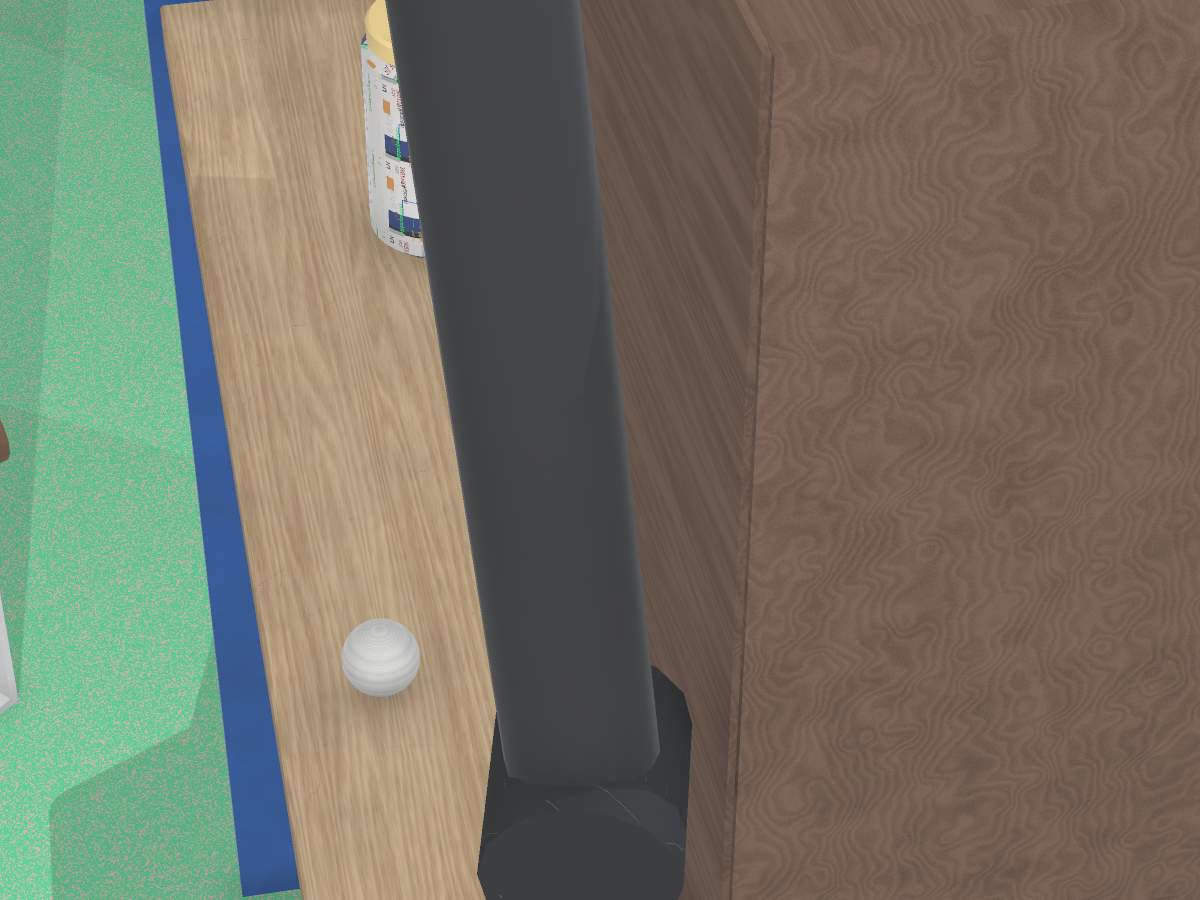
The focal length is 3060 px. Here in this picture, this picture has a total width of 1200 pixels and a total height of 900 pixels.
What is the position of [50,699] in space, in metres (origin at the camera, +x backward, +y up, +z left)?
(-2.819, -0.230, 0.506)

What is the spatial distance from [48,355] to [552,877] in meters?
2.044

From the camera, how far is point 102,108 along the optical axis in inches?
138.80

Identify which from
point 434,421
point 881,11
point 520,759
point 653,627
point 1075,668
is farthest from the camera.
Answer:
point 434,421

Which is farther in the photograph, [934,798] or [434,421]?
[434,421]

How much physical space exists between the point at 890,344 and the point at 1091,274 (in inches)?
3.20

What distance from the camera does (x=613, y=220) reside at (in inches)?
53.52

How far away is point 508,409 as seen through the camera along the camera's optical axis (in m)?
1.096

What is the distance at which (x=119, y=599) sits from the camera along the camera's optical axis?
9.574 ft

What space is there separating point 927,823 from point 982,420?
23.5cm

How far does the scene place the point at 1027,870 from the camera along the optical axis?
1397mm

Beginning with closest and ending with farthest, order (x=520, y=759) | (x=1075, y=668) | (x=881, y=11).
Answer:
1. (x=881, y=11)
2. (x=520, y=759)
3. (x=1075, y=668)

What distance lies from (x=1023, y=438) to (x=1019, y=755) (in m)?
0.189

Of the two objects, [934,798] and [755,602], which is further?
[934,798]

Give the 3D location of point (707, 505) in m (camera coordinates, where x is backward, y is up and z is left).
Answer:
(-1.264, -0.023, -0.044)

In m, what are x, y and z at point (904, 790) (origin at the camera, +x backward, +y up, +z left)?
(-1.339, -0.149, -0.133)

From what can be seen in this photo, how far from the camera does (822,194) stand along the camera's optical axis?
1.108 meters

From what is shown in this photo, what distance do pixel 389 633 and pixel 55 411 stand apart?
1647 millimetres

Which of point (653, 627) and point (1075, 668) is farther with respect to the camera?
point (653, 627)

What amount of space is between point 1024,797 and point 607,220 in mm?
317

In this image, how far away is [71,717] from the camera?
280.2 centimetres

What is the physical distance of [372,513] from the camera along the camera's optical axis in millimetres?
1670

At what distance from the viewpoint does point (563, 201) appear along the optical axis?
104.5 cm
